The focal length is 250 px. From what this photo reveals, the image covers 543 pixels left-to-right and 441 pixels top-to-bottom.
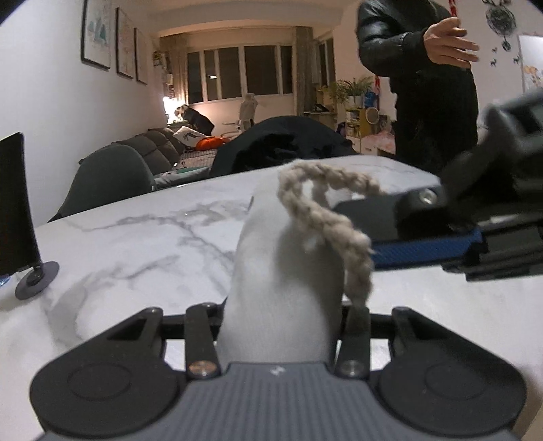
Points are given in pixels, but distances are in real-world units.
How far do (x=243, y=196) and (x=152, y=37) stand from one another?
4.136m

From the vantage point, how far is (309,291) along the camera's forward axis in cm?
8.4

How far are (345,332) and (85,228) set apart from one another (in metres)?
0.494

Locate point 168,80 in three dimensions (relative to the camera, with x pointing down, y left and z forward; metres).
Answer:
(-2.768, 1.995, 3.692)

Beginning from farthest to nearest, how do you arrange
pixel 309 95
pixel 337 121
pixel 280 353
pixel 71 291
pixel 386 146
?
pixel 309 95, pixel 337 121, pixel 386 146, pixel 71 291, pixel 280 353

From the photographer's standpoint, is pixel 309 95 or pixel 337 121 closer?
pixel 337 121

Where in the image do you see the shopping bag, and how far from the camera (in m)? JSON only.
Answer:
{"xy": [281, 285], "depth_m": 0.084}

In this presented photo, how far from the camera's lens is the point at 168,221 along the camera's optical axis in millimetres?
373

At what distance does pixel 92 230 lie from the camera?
36.6cm

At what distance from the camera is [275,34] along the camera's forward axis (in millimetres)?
3921

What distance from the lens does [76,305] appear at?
202 mm

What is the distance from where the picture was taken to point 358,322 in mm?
86

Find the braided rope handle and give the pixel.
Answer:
[325, 217]

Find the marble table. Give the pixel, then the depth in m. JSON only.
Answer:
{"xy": [135, 244], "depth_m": 0.313}

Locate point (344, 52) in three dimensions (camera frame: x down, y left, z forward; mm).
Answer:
(-2894, -1065, 3205)

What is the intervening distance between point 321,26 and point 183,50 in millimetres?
2605

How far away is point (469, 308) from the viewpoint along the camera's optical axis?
0.171 m

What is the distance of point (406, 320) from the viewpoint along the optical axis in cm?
8.6

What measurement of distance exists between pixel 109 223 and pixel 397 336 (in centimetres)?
46.7
